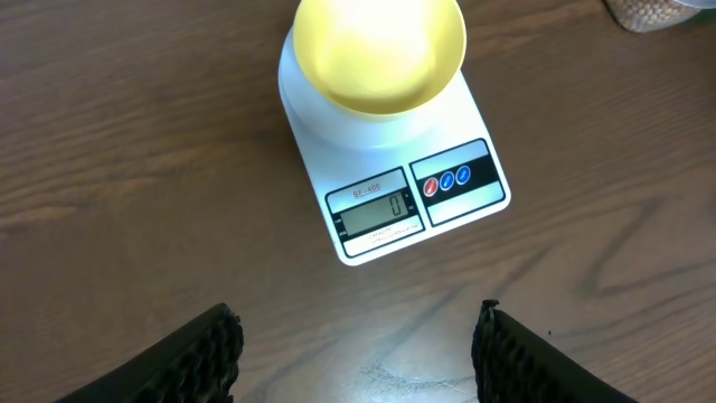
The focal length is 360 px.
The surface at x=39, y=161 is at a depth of 314 mm.
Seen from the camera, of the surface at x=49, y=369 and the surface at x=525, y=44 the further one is the surface at x=525, y=44.
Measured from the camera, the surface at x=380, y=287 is 301 mm away.
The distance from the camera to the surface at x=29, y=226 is 304 mm.
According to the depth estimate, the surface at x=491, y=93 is 331 mm from the camera.
